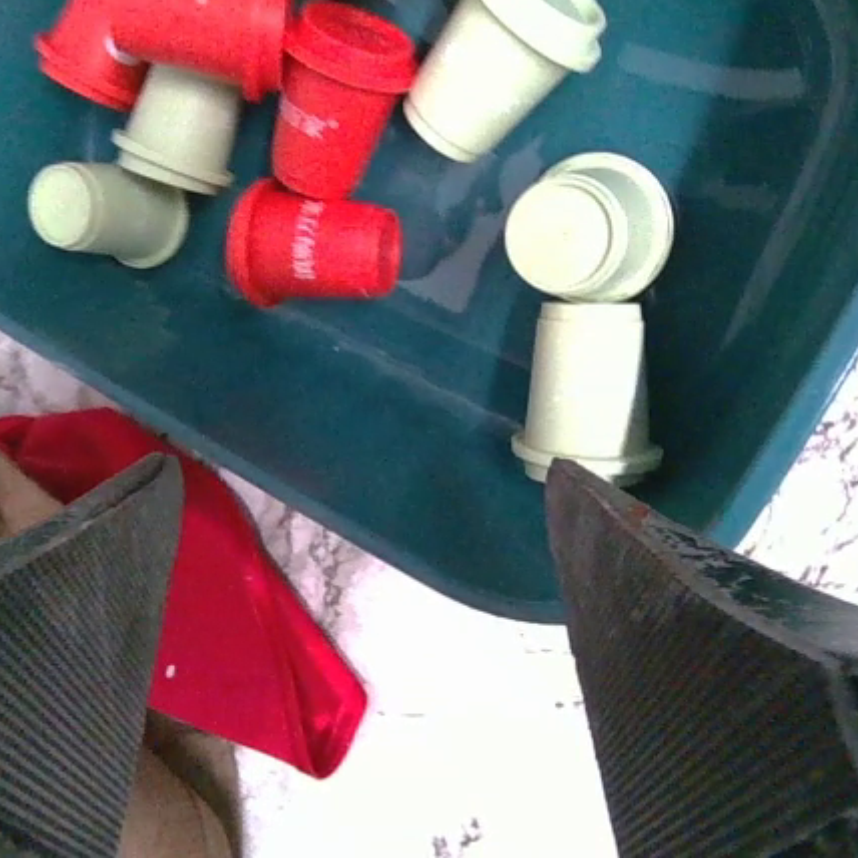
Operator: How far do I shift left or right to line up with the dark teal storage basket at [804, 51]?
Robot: Probably 10.2 cm right.
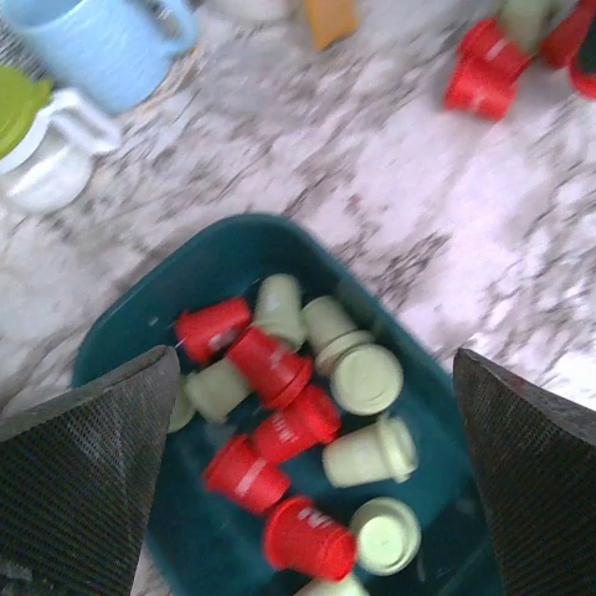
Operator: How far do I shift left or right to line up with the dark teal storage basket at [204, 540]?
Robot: Probably 5.6 cm left.
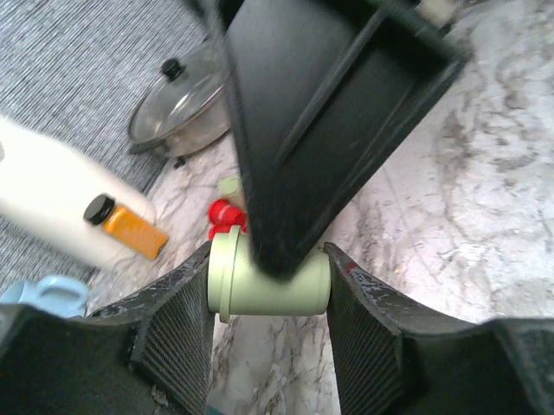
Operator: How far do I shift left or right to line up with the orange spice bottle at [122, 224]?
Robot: Probably 19.4 cm left.
